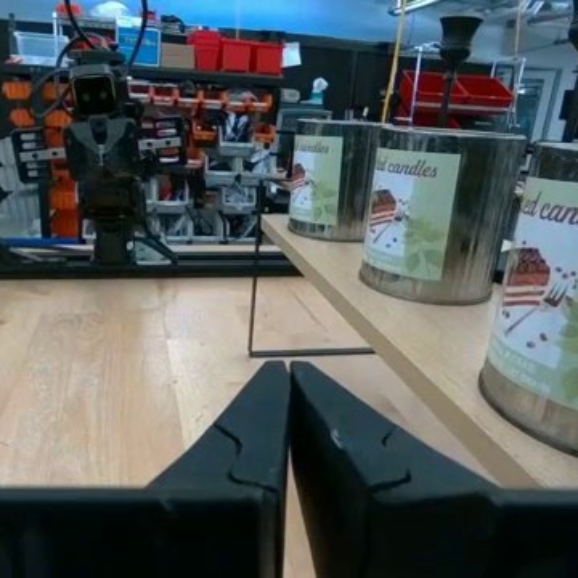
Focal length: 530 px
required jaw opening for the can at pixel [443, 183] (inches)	2.8
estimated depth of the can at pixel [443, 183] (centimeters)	26.1
